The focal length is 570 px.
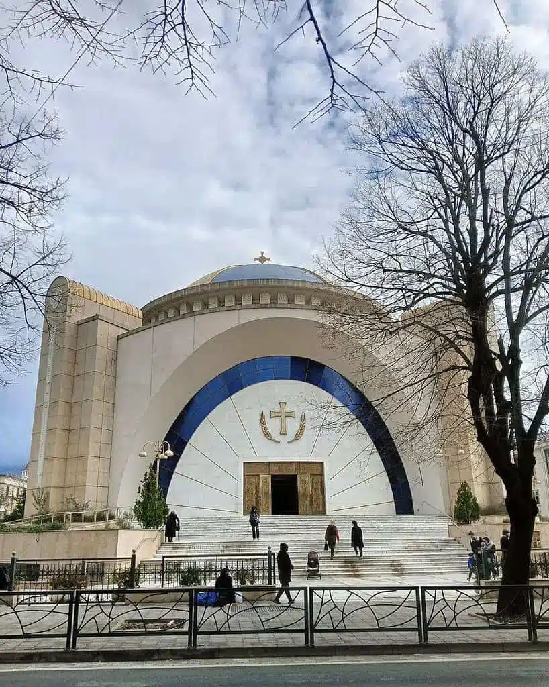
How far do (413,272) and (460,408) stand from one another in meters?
6.06

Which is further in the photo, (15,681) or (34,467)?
(34,467)

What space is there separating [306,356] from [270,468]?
6.07 metres

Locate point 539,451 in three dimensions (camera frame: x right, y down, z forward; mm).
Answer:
(29210, 11958, 63375)

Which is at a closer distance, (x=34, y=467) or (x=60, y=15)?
(x=60, y=15)

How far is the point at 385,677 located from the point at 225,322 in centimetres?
2184

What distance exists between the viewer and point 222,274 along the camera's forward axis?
33688 mm

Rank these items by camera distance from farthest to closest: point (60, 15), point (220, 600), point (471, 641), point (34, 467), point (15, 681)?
point (34, 467) > point (220, 600) > point (471, 641) > point (15, 681) > point (60, 15)

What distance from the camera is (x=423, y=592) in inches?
328

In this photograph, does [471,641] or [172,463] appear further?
[172,463]

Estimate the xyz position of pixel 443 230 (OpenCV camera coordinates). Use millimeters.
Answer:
(3374, -2252, 11438)

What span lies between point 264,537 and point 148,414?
847 centimetres

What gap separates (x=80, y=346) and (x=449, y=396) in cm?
1720

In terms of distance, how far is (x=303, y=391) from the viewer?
29969mm

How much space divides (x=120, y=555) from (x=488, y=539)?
474 inches

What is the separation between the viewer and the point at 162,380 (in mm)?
27062

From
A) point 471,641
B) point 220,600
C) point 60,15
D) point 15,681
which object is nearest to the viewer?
point 60,15

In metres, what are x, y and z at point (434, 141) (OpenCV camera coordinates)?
(3.24, -4.08, 11.63)

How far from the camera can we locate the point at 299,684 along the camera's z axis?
629 centimetres

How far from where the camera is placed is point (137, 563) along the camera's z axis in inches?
738

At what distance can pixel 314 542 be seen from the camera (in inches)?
814

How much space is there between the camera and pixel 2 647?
832 centimetres

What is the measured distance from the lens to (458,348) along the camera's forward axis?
11.6 m
